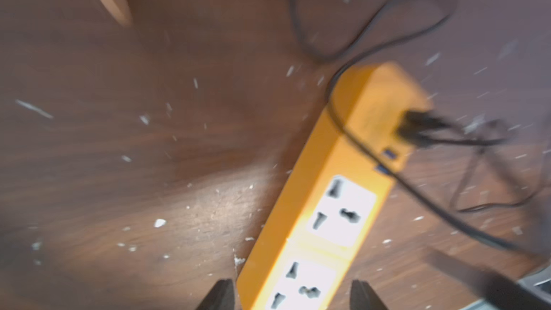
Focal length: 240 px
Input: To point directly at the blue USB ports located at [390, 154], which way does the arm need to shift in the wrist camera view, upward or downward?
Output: Up
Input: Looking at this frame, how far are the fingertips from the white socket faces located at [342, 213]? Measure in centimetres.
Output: Around 6.0 centimetres
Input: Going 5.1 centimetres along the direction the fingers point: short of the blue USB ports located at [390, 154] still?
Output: Yes
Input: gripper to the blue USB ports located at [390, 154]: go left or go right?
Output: Right
